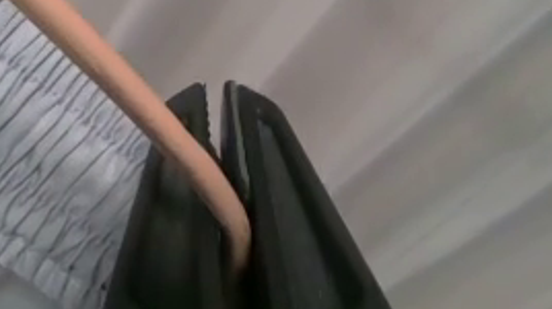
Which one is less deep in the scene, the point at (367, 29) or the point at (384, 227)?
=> the point at (367, 29)
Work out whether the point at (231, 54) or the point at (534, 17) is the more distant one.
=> the point at (231, 54)
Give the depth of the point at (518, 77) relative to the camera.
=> approximately 95.5 cm
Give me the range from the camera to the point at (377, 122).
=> approximately 106.3 cm
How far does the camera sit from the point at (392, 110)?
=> approximately 104.4 cm
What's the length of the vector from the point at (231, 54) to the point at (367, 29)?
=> approximately 23.1 cm
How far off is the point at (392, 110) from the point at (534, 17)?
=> approximately 23.3 cm
